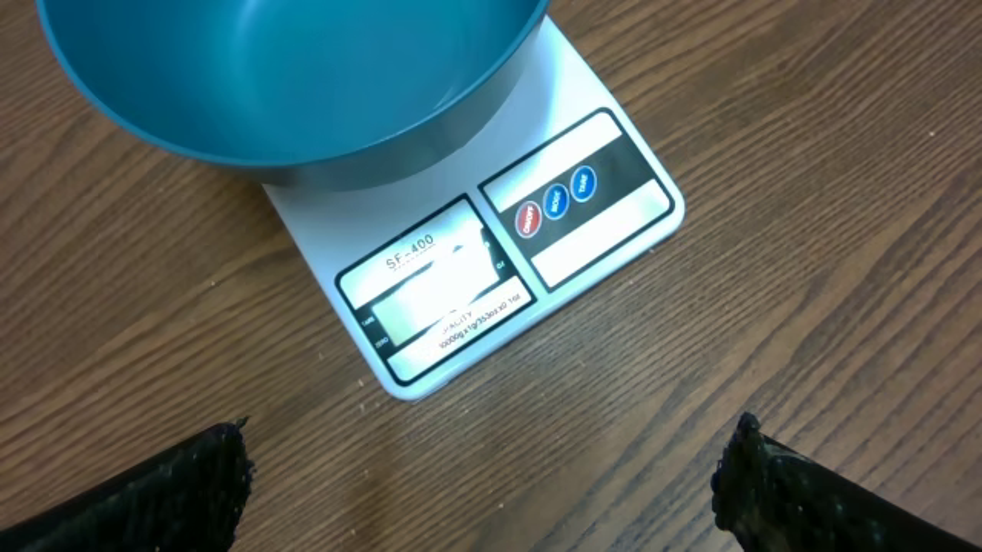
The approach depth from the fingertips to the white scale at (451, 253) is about 12 cm.
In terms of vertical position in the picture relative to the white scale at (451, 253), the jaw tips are further down.
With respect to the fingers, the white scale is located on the left.
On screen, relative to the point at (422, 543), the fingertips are higher.
